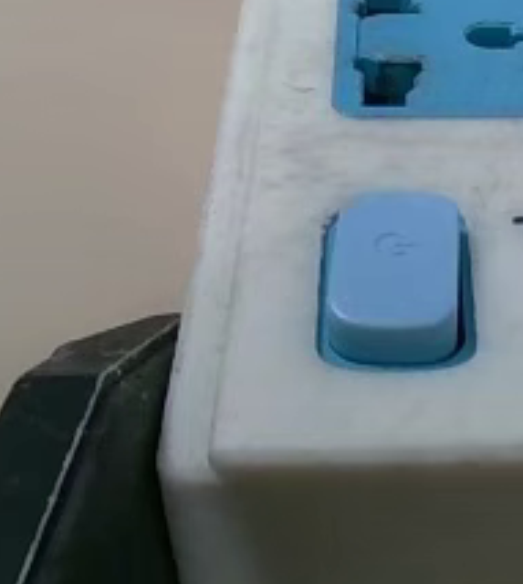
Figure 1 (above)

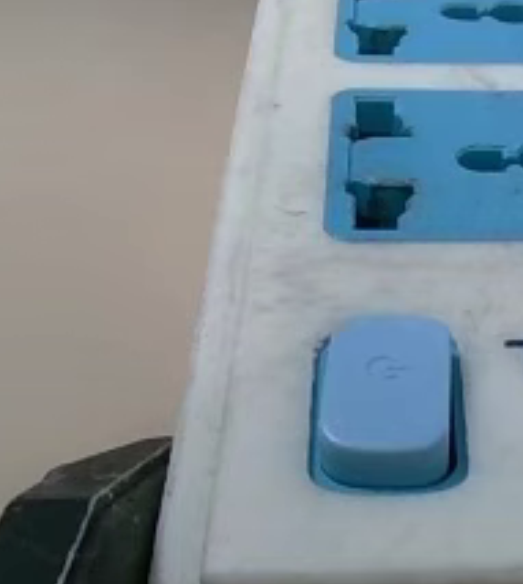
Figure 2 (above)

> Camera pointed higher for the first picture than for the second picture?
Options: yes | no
no
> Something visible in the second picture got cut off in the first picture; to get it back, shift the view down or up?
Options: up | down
up
